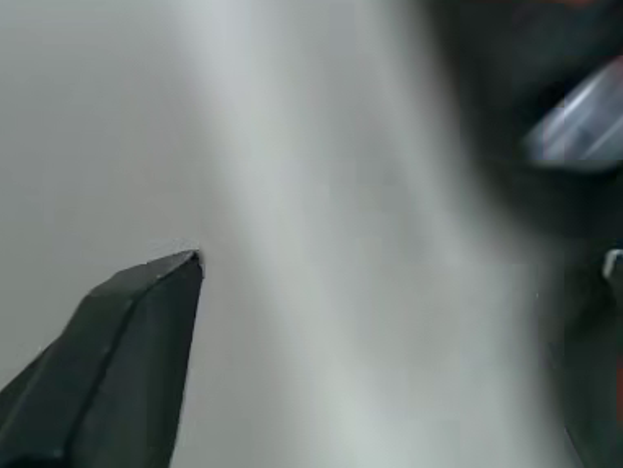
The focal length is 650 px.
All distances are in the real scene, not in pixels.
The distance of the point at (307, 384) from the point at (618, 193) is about 9.8 cm.
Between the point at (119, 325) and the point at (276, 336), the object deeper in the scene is the point at (276, 336).
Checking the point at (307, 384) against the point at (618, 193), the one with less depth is the point at (307, 384).
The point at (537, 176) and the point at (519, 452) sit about 6.8 cm from each other.
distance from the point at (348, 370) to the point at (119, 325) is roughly 7.6 cm
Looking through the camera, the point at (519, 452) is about 14.9 cm away.
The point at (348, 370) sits 14.1 cm from the camera.
